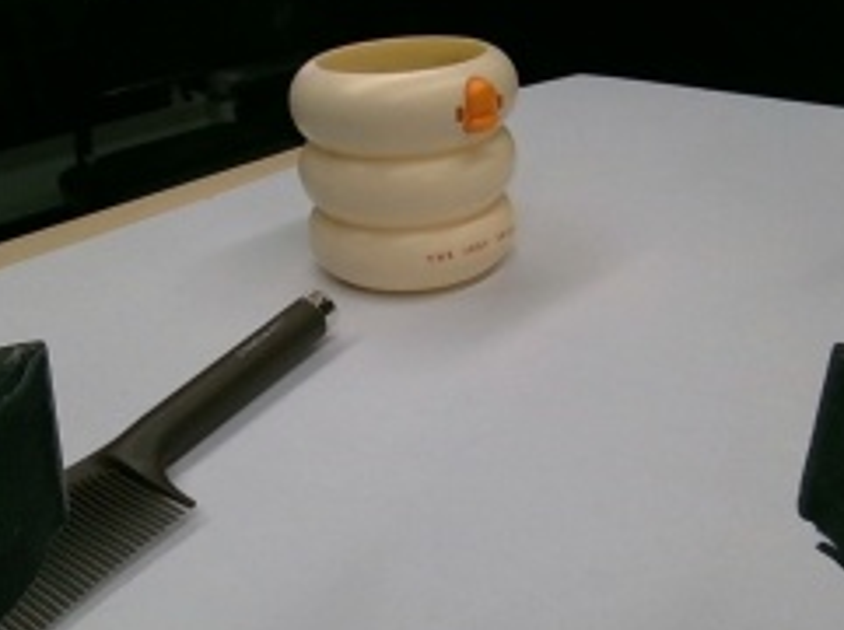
| the cup at 400,99 depth | 0.307 m |
| breadth of the cup at 400,99 | 0.096 m |
